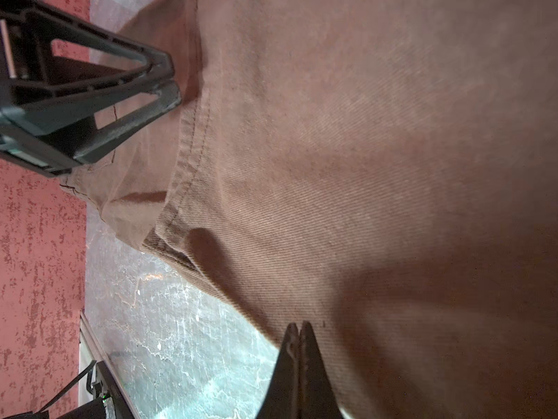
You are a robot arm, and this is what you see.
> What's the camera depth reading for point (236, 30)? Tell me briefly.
The depth of point (236, 30) is 0.134 meters.
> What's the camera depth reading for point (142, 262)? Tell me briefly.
The depth of point (142, 262) is 0.321 meters.
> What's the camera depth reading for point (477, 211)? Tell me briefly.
The depth of point (477, 211) is 0.072 meters.
